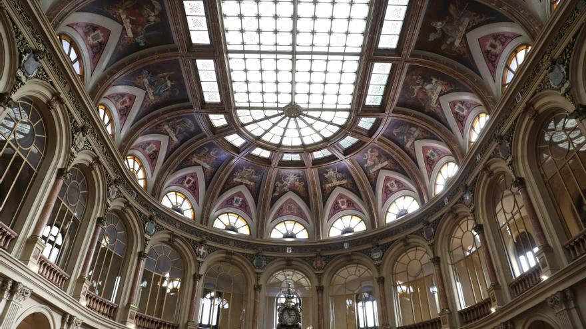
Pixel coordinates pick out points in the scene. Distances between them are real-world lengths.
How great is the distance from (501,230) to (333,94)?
10.6m

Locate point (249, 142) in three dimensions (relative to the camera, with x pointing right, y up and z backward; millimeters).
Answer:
(-2628, 1324, -25328)

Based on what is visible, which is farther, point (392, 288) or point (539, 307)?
point (392, 288)

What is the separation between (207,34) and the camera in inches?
740

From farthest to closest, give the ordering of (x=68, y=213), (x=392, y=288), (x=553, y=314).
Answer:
(x=392, y=288) → (x=68, y=213) → (x=553, y=314)

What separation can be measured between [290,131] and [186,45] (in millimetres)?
8502

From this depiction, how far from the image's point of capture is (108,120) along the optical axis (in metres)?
19.2

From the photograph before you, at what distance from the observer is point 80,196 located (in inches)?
676

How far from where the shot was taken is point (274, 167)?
88.1ft

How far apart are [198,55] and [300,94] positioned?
6.04m

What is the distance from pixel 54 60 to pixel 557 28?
1615cm

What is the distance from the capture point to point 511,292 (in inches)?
621

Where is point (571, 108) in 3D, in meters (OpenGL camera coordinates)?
(8.30, 1.69, -12.55)

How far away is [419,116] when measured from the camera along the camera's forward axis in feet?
71.9

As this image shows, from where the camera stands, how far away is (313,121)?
2448cm

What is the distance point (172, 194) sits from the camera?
24.5 meters

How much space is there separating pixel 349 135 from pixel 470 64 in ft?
27.3

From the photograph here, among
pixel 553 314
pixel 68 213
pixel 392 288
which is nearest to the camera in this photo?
pixel 553 314

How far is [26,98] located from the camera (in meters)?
13.8

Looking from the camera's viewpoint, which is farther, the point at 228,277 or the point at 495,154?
the point at 228,277

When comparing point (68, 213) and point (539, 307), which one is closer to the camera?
point (539, 307)

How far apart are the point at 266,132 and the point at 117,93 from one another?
877cm

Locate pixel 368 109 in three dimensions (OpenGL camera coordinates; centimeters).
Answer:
(411, 297, -2284)
